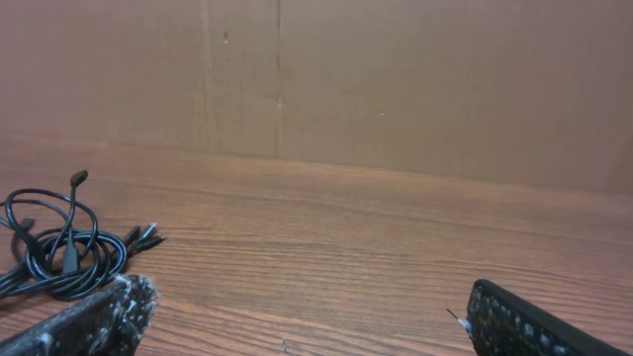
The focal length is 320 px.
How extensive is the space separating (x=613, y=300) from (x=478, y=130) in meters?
0.318

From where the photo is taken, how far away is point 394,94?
0.572 meters

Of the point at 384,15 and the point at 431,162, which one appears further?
the point at 431,162

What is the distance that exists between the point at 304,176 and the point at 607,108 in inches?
20.45

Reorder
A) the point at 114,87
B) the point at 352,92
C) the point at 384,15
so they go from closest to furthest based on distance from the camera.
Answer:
the point at 384,15 → the point at 352,92 → the point at 114,87

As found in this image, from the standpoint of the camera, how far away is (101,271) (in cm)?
33.4

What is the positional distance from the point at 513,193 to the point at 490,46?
9.90 inches

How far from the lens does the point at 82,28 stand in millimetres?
610

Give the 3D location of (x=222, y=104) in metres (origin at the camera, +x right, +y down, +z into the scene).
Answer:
(-0.180, -0.141, 0.629)

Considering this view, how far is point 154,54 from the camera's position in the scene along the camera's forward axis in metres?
0.609

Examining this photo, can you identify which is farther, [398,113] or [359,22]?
[398,113]

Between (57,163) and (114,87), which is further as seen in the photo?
(114,87)

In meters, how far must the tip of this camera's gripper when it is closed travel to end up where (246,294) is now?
0.260

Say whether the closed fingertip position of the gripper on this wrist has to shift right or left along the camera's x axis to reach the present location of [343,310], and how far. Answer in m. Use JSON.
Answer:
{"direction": "right", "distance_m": 0.030}

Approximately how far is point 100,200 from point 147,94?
25.8 centimetres

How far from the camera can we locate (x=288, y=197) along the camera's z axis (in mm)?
512

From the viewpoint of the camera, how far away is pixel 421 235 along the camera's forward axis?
434 millimetres

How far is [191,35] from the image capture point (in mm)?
585

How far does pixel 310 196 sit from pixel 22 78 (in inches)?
26.56

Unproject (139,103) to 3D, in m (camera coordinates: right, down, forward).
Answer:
(-0.356, -0.150, 0.654)

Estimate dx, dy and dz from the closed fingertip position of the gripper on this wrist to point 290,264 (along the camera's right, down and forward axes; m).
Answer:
(-0.027, 0.067, 0.278)

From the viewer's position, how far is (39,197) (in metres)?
0.484

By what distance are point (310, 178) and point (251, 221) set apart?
162mm

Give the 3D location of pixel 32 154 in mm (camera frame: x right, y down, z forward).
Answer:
(-556, -43, 628)

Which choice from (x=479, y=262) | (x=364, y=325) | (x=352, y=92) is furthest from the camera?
(x=352, y=92)

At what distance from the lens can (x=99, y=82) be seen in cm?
65.0

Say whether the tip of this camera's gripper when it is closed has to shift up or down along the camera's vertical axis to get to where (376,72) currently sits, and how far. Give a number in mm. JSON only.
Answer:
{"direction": "up", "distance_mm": 217}
